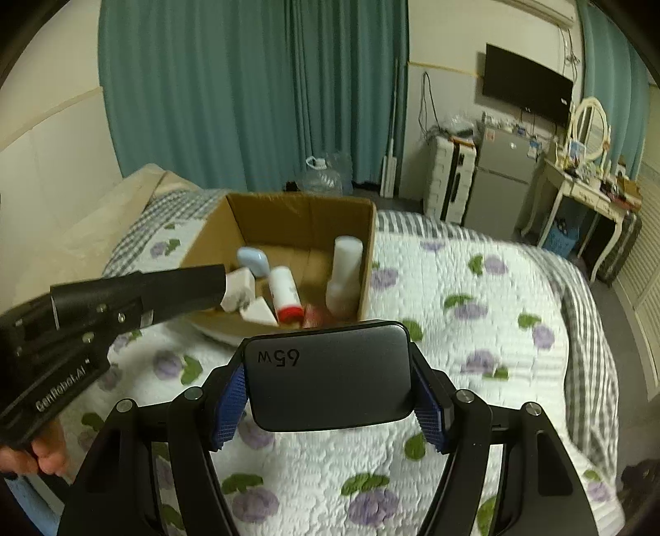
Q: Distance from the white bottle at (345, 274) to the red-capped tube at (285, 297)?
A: 9 centimeters.
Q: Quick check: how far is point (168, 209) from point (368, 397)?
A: 68 centimeters.
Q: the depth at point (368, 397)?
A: 9 centimeters.
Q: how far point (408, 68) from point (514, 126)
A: 87 centimeters.
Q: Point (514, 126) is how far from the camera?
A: 111 centimeters.
